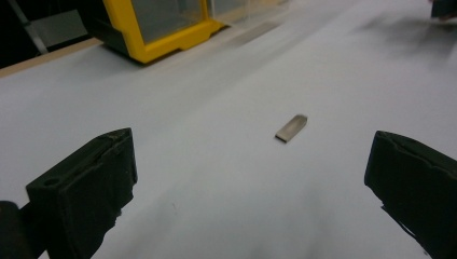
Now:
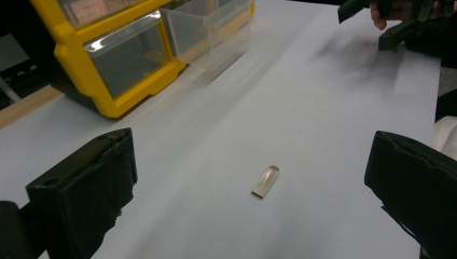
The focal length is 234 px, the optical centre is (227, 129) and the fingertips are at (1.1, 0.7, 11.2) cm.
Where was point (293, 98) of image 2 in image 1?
[329, 62]
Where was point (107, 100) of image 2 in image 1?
[138, 42]
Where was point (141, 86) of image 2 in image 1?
[173, 37]
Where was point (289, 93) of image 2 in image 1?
[325, 58]
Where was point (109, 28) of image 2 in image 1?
out of view
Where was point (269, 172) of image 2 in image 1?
[296, 121]
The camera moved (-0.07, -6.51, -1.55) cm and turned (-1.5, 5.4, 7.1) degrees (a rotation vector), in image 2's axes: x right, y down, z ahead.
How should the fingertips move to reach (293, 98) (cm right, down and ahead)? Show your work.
In image 1: (329, 62)
Lens distortion: small
Corrected for the turn = (329, 62) rotated by (1.5, -5.4, -7.1) degrees = (295, 47)
Disparity in y = 47 − 98 = -51 px
Pixels from centre = 47 − 129 = -82 px
Depth = (focal length × move down − pixels from centre × move ahead) / disparity = (234 × (-6.51) − (-82) × (-1.55)) / (-51) = (-1523.34 − 127.1) / (-51) = -1650.44 / (-51) = 32.4 cm
Right of the camera = (x − centre x) × depth / focal length = (293 − 227) × 32.4 / 234 = 9.1 cm
Down from the camera = (y − centre y) × depth / focal length = (98 − 129) × 32.4 / 234 = -4.3 cm
From the fingertips = (right, down, depth) − fingertips = (9.1, -4.3, 32.4) − (1.1, 0.7, 11.2) = (8.0, -5.0, 21.2) cm
Between the fingers? no
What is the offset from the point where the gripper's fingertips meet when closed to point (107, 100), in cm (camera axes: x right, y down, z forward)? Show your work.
In image 1: (138, 42)
Lens distortion: small
Corrected for the turn = (138, 42) rotated by (1.5, -5.4, -7.1) degrees = (100, 45)
Disparity in y = 45 − 100 = -55 px
Pixels from centre = 45 − 129 = -84 px
Depth = (focal length × move down − pixels from centre × move ahead) / disparity = (234 × (-6.51) − (-84) × (-1.55)) / (-55) = (-1523.34 − 130.2) / (-55) = -1653.54 / (-55) = 30.1 cm
Right of the camera ≈ -15.6 cm
Down from the camera ≈ -3.6 cm
From the fingertips = (right, down, depth) − fingertips = (-15.6, -3.6, 30.1) − (1.1, 0.7, 11.2) = (-16.7, -4.3, 18.9) cm
Between the fingers? no
